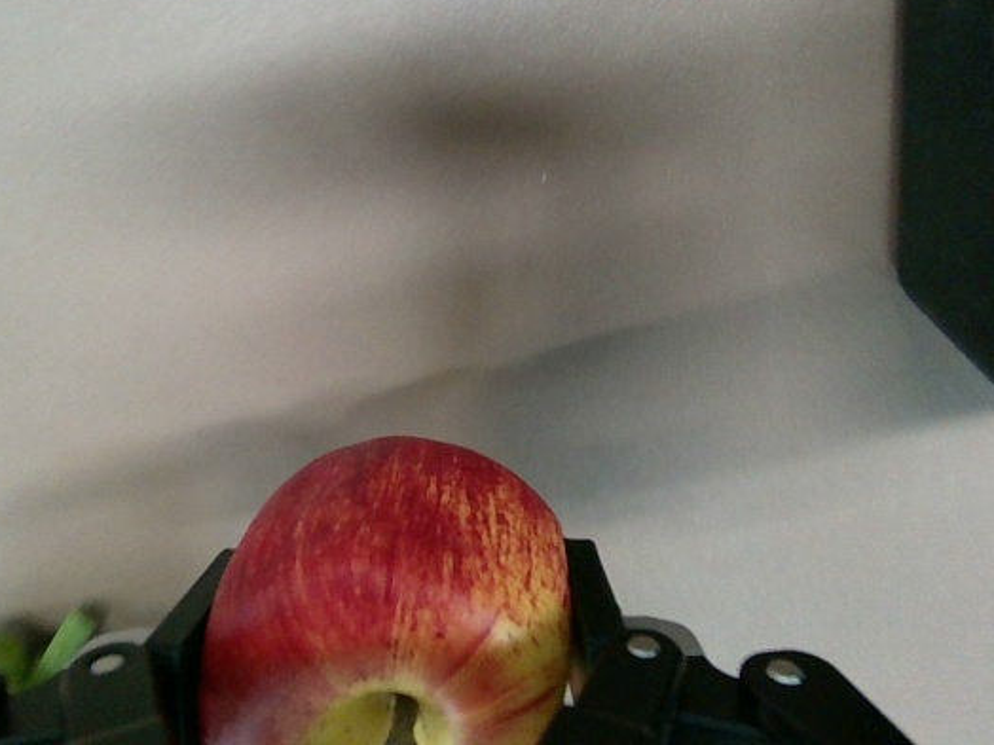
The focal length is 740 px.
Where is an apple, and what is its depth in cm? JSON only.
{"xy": [391, 607], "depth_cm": 11.5}
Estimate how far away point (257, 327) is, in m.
0.181
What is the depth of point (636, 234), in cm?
17.2
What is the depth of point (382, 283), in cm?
17.6
